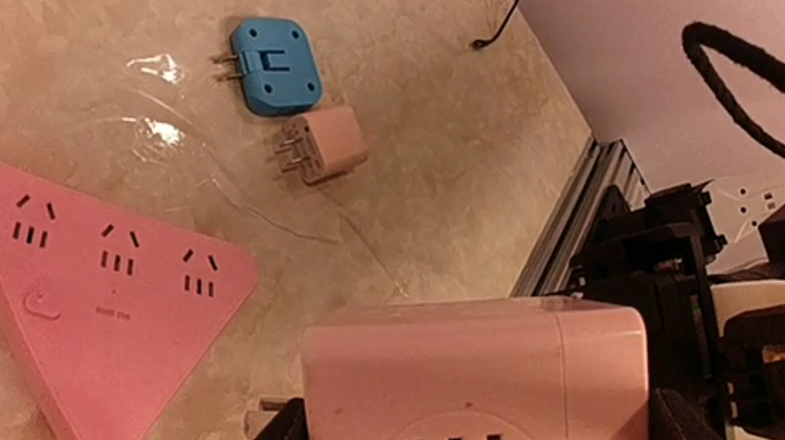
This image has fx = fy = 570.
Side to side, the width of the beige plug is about 2.0 inches.
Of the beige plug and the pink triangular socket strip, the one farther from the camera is the beige plug.
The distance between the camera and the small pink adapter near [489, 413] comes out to 3.3 inches.
